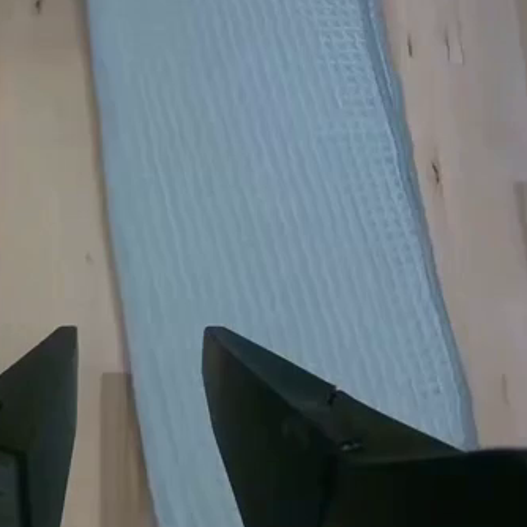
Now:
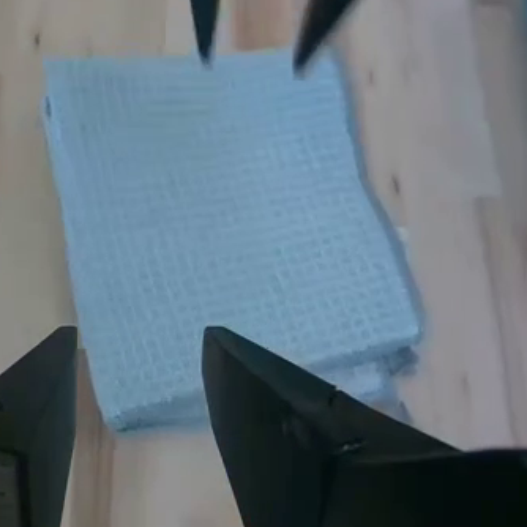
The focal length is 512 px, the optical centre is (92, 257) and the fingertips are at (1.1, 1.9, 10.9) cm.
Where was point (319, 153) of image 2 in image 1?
[358, 124]
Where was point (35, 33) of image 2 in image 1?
out of view
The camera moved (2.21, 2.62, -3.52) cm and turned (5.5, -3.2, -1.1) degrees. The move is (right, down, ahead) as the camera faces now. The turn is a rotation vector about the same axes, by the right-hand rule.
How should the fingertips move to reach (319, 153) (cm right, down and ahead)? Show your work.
Same point in image 1: (358, 124)
Lens distortion: small
Without the rotation = (358, 124) rotated by (-5.5, 3.2, 1.1) degrees = (392, 177)
Disparity in x = 392 - 319 = 73 px
Pixels from centre = 392 - 92 = 300 px
Depth = (focal length * move right - pixels from centre * move ahead) / disparity = (512 * 2.21 - 300 * (-3.52)) / 73 = (1131.52 - (-1056)) / 73 = 2187.52 / 73 = 30.0 cm
Right of the camera = (x - centre x) * depth / focal length = (319 - 92) * 30.0 / 512 = 13.3 cm
Down from the camera = (y - centre y) * depth / focal length = (153 - 257) * 30.0 / 512 = -6.1 cm
From the fingertips = (right, down, depth) - fingertips = (13.3, -6.1, 30.0) - (1.1, 1.9, 10.9) = (12.2, -8.0, 19.1) cm
Is that point where the fingertips would close? no
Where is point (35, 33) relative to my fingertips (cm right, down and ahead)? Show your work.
Same point in image 1: out of view, so can't triangulate
Estimated depth ≈ 29.9 cm
Right of the camera = (x - centre x) * depth / focal length = (35 - 92) * 29.9 / 512 = -3.3 cm
Down from the camera = (y - centre y) * depth / focal length = (33 - 257) * 29.9 / 512 = -13.1 cm
From the fingertips = (right, down, depth) - fingertips = (-3.3, -13.1, 29.9) - (1.1, 1.9, 10.9) = (-4.4, -15.0, 19.0) cm
Is that point where the fingertips would close? no
